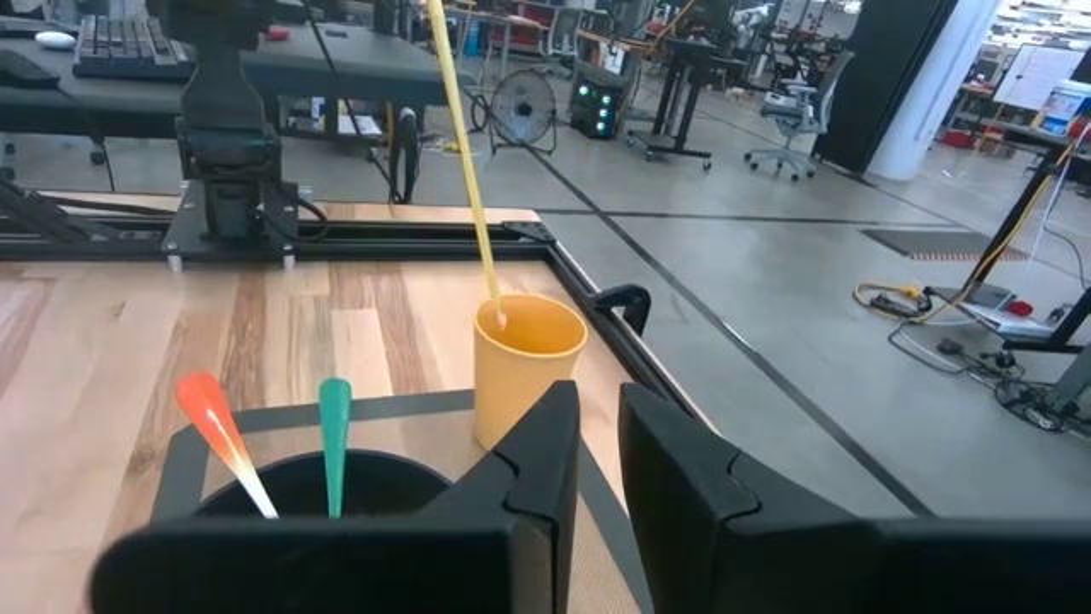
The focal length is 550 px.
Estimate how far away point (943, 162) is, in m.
5.883
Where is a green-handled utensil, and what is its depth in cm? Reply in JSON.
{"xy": [334, 391], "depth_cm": 30.2}
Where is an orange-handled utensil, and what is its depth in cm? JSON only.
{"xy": [202, 399], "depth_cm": 27.5}
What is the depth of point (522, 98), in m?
4.481
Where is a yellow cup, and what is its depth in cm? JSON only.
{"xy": [542, 324], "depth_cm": 41.9}
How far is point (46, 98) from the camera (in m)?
0.742
